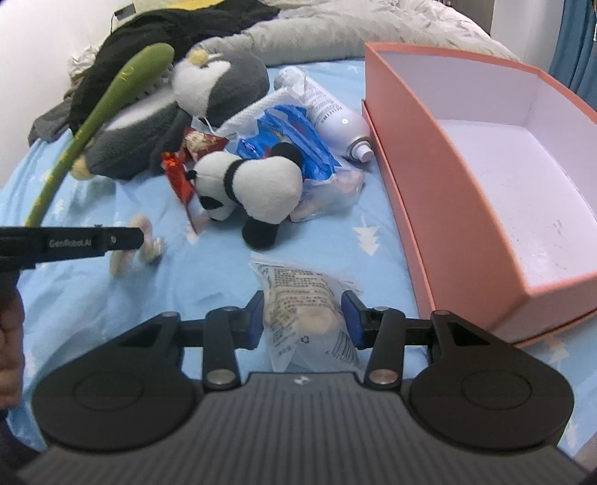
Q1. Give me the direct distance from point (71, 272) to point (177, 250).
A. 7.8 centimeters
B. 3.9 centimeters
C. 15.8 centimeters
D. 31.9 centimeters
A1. C.

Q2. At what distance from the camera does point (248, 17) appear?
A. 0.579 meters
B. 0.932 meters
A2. A.

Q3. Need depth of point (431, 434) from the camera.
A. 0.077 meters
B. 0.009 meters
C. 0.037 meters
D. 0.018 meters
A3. C.

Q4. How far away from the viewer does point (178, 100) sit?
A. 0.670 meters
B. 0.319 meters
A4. B.

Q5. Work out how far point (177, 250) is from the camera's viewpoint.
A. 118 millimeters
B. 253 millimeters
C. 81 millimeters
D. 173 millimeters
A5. B.

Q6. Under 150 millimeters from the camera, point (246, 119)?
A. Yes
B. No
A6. B.

